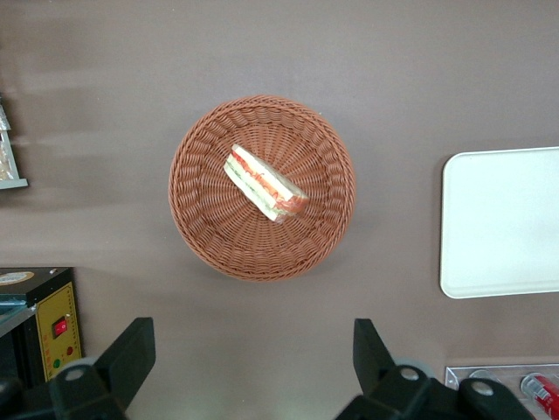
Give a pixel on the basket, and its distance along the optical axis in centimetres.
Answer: (205,219), 58.2 centimetres
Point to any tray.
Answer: (502,223)
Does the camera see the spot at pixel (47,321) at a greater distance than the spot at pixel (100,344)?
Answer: no
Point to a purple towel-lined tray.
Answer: I can't find the purple towel-lined tray in this picture.
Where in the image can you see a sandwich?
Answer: (263,184)
